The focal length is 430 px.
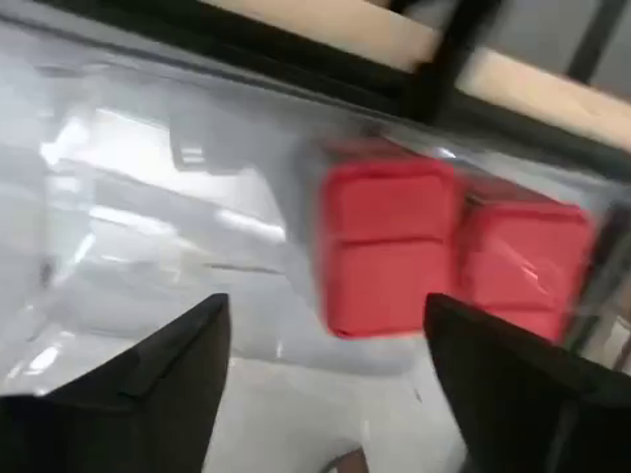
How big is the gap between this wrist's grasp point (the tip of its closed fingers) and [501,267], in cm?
8.1

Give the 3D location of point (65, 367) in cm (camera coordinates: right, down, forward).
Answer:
(-15.0, 7.8, 24.3)

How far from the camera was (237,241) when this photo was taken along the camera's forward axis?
0.229m

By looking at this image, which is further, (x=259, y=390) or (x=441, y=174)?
(x=259, y=390)

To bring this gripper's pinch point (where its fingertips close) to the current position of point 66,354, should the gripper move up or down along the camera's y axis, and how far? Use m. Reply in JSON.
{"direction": "down", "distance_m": 0.050}

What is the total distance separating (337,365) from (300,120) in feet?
0.498

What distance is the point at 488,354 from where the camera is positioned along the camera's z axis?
8.0 centimetres

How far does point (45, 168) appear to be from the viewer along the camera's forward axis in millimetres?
202

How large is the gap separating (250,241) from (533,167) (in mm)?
154

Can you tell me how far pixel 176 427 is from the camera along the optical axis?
2.66 inches

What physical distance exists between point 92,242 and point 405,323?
0.165m

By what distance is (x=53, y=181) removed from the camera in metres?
0.204

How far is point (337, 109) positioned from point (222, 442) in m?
0.223

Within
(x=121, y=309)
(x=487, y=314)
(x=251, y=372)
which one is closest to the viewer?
(x=487, y=314)

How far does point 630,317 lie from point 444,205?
20.2 centimetres

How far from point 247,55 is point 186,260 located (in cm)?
11.1

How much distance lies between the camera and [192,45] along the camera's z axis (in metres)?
0.185

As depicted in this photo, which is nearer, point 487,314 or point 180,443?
point 180,443

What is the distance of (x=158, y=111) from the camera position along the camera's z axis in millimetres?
200

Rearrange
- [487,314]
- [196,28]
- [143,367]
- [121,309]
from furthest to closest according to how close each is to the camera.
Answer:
[121,309] > [196,28] > [487,314] > [143,367]

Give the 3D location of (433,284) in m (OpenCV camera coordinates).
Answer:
(0.042, 0.017, 0.156)

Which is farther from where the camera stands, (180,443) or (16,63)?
(16,63)

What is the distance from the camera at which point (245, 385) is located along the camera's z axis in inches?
10.43

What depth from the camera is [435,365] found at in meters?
0.102

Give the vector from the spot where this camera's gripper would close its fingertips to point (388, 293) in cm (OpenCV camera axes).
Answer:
(2.2, 0.1, 4.4)

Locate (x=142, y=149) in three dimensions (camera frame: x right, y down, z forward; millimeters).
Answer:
(-86, -43, 205)

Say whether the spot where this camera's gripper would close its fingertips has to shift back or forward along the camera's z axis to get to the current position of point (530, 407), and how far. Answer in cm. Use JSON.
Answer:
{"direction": "back", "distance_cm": 4.1}
